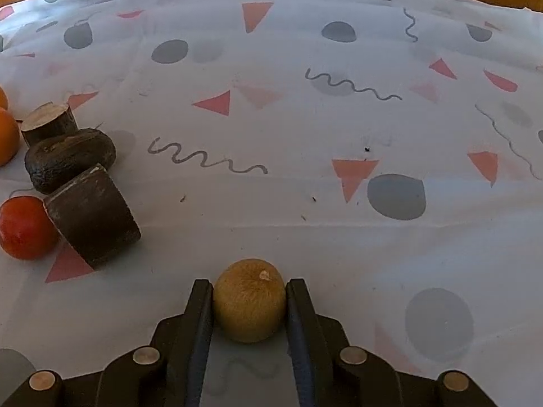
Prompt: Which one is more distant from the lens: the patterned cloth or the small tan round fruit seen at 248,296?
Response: Probably the patterned cloth.

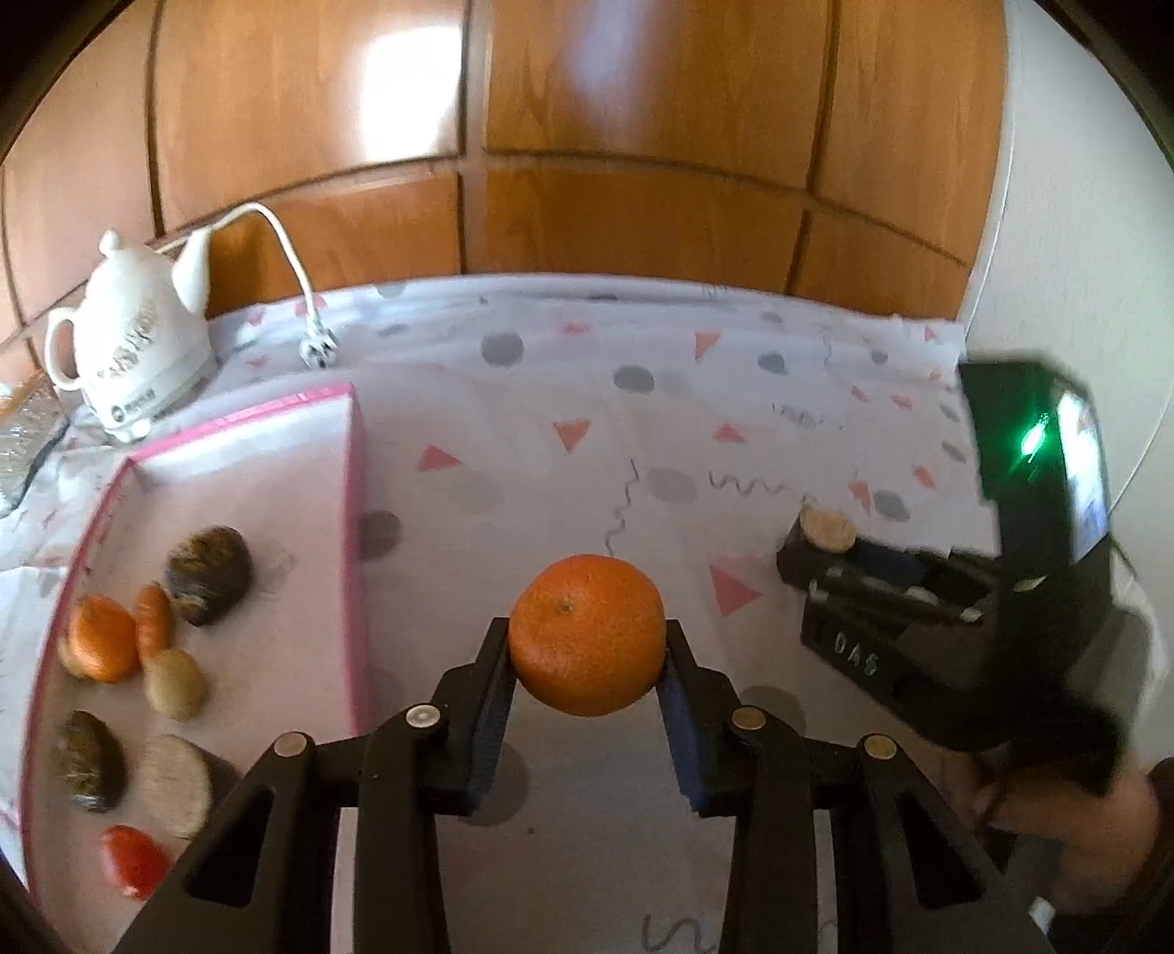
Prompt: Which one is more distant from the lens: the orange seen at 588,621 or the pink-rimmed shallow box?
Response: Probably the pink-rimmed shallow box.

